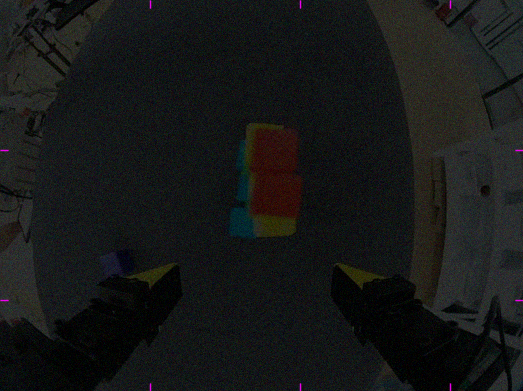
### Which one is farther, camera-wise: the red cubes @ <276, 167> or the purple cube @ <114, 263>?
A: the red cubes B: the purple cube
B: the purple cube

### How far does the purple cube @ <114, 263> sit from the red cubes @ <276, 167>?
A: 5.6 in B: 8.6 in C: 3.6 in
B: 8.6 in

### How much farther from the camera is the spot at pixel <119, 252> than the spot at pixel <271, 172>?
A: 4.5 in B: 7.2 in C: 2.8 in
C: 2.8 in

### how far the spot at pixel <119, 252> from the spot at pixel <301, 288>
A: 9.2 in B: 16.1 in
A: 9.2 in

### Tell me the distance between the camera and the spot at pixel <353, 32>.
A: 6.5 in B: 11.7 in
B: 11.7 in

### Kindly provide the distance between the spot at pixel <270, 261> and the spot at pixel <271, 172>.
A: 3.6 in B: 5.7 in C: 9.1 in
B: 5.7 in

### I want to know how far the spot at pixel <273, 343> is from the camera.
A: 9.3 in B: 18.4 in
A: 9.3 in

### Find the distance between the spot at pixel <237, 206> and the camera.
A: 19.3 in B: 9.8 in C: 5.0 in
B: 9.8 in

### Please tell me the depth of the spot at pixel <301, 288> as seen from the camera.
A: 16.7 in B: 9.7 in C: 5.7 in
B: 9.7 in

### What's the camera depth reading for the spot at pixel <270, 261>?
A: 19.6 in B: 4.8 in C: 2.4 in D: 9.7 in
D: 9.7 in

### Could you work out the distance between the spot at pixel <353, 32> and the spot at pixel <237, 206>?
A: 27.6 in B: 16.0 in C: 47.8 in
B: 16.0 in

